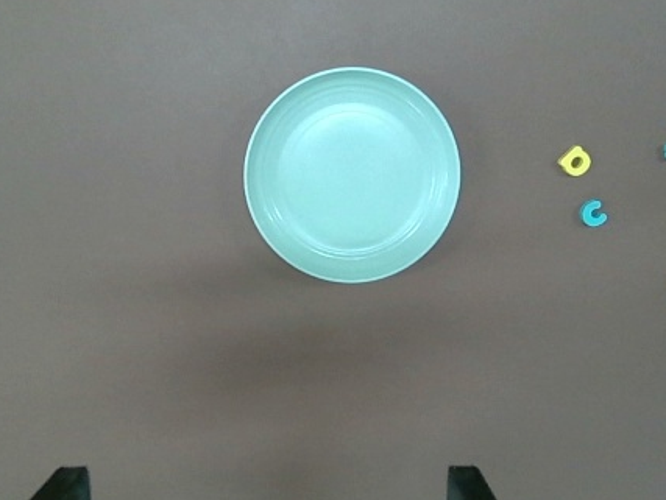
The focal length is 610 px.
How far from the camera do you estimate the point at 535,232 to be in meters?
0.597

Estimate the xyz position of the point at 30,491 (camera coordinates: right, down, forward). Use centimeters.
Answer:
(-32.6, 26.1, 63.4)

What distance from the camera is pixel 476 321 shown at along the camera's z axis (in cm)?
61.4

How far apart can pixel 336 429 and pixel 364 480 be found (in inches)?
2.68

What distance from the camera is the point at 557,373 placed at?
629 millimetres

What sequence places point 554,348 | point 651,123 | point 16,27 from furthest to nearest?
point 554,348 > point 651,123 > point 16,27

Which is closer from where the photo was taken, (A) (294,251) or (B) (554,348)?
(A) (294,251)

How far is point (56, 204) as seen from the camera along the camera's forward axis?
570 millimetres

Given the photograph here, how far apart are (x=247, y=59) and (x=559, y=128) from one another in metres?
0.298

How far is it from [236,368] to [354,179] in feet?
0.740

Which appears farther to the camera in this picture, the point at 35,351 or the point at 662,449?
the point at 662,449

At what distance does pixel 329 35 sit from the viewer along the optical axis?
1.798 feet

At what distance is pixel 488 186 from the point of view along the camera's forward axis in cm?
58.5

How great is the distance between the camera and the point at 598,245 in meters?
0.602

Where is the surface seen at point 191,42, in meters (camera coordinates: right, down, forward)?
(-0.129, -0.189, 0.544)

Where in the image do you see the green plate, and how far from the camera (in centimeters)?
[353, 176], 57.2 centimeters

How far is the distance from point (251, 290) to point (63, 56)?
0.916ft

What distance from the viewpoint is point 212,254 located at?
1.926ft
